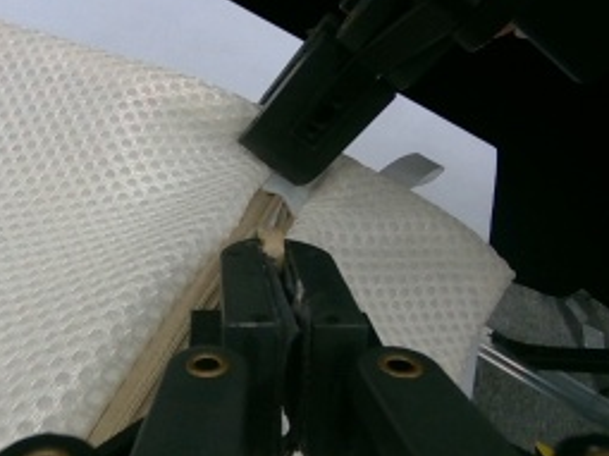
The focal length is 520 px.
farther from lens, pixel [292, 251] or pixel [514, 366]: pixel [514, 366]
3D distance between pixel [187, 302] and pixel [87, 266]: 3.5 centimetres
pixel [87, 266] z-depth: 13.6 centimetres
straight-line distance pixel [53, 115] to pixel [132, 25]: 10.6 centimetres
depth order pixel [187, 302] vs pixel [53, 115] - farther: pixel [53, 115]
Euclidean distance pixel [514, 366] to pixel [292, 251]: 123.0 centimetres
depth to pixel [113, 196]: 16.3 centimetres
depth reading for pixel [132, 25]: 25.3 centimetres
